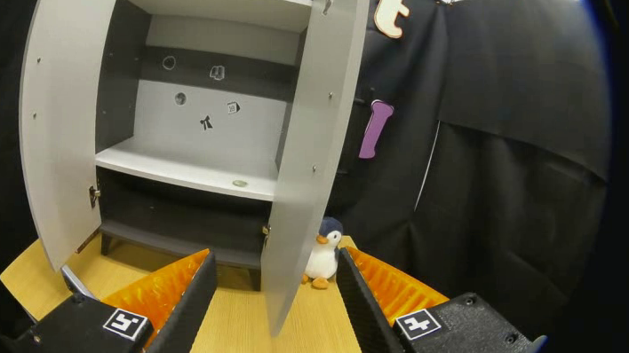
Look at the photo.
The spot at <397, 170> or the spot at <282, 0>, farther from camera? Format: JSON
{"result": "spot at <397, 170>"}
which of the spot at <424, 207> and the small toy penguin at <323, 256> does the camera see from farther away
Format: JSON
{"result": "spot at <424, 207>"}
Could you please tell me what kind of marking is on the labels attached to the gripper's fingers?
Black-and-white square markers
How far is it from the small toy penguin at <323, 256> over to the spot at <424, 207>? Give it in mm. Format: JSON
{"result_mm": 779}
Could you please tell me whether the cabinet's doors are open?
Yes, they are open.
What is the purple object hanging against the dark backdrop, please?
It appears to be a decorative purple letter, shaped like a capital I.
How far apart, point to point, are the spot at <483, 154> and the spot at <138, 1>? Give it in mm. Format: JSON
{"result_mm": 1359}
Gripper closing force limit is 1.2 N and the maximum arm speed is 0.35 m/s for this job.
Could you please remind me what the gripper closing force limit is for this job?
The gripper closing force limit is 1.2 N.
